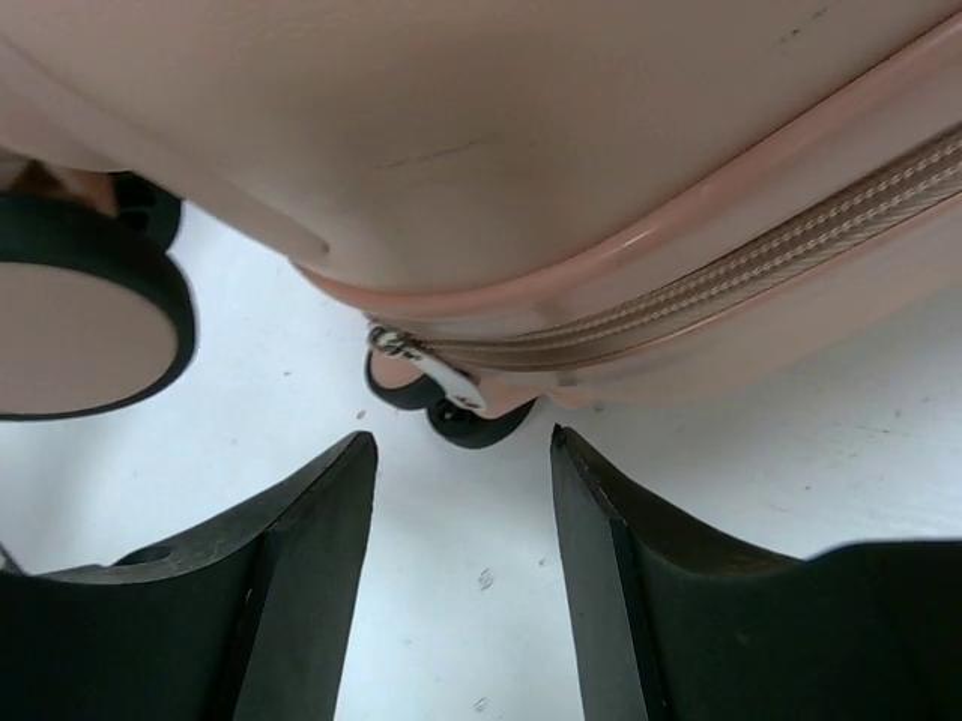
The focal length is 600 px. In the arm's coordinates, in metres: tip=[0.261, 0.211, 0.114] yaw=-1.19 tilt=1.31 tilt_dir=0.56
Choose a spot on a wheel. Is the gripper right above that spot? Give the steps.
Wheel: at (456, 424)
Spot straight below the gripper: (613, 492)
Error right in the image ~ -0.056 m
Error up in the image ~ 0.030 m
Image right, in the arm's axes = (cos(yaw), sin(yaw)) = (cos(-1.19), sin(-1.19)) = (0.372, -0.928)
Image up, in the arm's axes = (-sin(yaw), cos(yaw)) = (0.928, 0.372)
Move = error right * image right + error up * image up = -0.056 * (0.372, -0.928) + 0.030 * (0.928, 0.372) = (0.007, 0.063) m
Goal = tip + move = (0.261, 0.211) + (0.007, 0.063) = (0.268, 0.274) m
Distance to move = sqrt(0.007**2 + 0.063**2) = 0.063 m
Lined up (within 0.02 m)? 0.063 >= 0.02, so no
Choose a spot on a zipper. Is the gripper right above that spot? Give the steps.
Zipper: at (923, 176)
Spot straight below the gripper: (613, 492)
Error right in the image ~ 0.102 m
Error up in the image ~ 0.023 m
Image right, in the arm's axes = (cos(yaw), sin(yaw)) = (cos(-1.19), sin(-1.19)) = (0.372, -0.928)
Image up, in the arm's axes = (-sin(yaw), cos(yaw)) = (0.928, 0.372)
Move = error right * image right + error up * image up = 0.102 * (0.372, -0.928) + 0.023 * (0.928, 0.372) = (0.059, -0.086) m
Goal = tip + move = (0.261, 0.211) + (0.059, -0.086) = (0.320, 0.125) m
Distance to move = sqrt(0.059**2 + (-0.086)**2) = 0.104 m
Lined up (within 0.02 m)? 0.104 >= 0.02, so no
